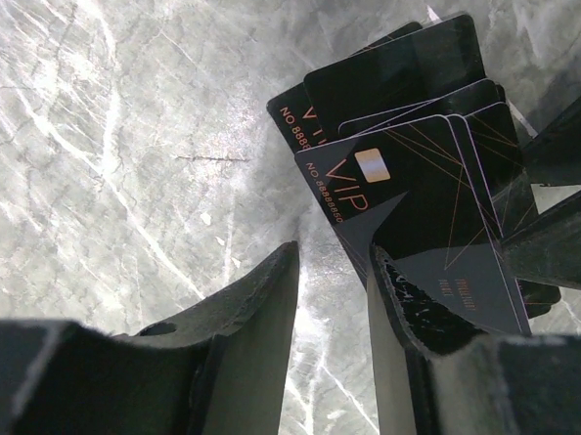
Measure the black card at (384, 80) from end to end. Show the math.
True size ≈ 5.3 cm
Edges: (316, 109), (478, 42)
Apparent size = √((478 - 316)² + (109 - 42)²) = 175 px
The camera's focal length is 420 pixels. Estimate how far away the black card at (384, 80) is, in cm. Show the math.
Depth = focal length × true size / apparent size = 420 × 5.3 / 175 = 12.7 cm
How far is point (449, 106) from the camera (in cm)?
13.1
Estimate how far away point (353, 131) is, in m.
0.136
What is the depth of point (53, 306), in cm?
16.5
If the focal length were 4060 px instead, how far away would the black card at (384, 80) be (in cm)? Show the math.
Depth = focal length × true size / apparent size = 4060 × 5.3 / 175 = 123.0 cm
